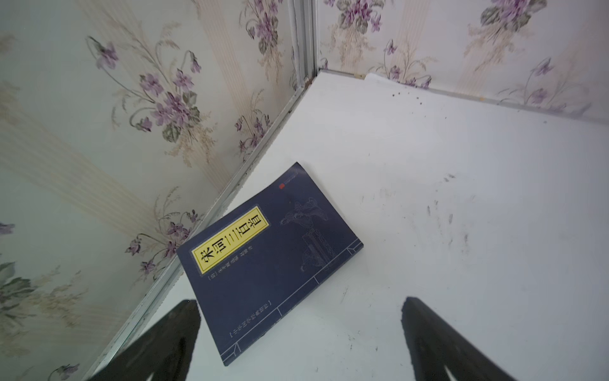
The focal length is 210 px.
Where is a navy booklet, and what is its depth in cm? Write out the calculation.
Pixel: (269, 257)
Edge pixels: (224, 216), (295, 306)
Span in the image = √((295 - 224)² + (306 - 216)²) = 115 px
Physical span ≈ 13.2 cm
Depth = focal length × physical span / span in the image = 210 × 13.2 / 115 = 24.1 cm
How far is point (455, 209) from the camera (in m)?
0.271
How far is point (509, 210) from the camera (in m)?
0.263
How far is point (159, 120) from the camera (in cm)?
25.7
